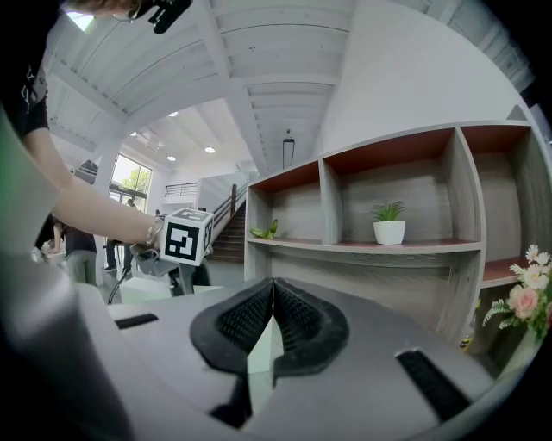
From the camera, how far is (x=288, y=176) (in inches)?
15.72

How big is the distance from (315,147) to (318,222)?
2.55 m

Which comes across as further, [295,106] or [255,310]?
[295,106]

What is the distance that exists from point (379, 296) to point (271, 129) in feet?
8.44

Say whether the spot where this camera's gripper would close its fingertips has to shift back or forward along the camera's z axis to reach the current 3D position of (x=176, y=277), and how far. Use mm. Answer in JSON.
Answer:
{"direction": "forward", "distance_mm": 61}

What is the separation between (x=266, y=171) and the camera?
3.56 metres

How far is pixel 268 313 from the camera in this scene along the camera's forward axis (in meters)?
0.10

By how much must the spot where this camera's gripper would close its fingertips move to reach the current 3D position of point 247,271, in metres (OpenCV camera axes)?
(-0.103, 0.163, 0.364)

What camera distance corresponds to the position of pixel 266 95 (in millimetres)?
1397

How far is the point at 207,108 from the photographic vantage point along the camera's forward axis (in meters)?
2.54

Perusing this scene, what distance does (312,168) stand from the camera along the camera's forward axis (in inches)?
13.29

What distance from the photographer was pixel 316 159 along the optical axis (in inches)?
11.66

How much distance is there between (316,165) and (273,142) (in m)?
2.54

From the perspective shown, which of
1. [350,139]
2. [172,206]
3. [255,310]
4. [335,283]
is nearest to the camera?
[255,310]

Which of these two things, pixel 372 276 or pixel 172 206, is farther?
pixel 172 206

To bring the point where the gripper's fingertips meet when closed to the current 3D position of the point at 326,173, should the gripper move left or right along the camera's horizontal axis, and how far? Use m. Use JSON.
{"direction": "right", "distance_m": 0.128}

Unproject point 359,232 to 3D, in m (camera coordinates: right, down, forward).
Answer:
(0.236, 0.047, 0.329)

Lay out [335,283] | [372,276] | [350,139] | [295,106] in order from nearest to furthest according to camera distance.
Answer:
1. [372,276]
2. [335,283]
3. [350,139]
4. [295,106]

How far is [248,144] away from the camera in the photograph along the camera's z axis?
223.9 centimetres

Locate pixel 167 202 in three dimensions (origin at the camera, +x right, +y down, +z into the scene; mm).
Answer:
(-5108, -610, 5109)

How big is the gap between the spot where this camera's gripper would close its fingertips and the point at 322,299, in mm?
51

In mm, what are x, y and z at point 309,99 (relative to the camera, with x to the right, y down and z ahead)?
(471, -1637, 1435)

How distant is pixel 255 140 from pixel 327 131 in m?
1.29

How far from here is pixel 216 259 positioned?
2902 millimetres

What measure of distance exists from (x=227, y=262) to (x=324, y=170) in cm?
302.5

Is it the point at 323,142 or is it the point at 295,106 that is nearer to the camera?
the point at 295,106

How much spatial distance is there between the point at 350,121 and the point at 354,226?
1.23 metres
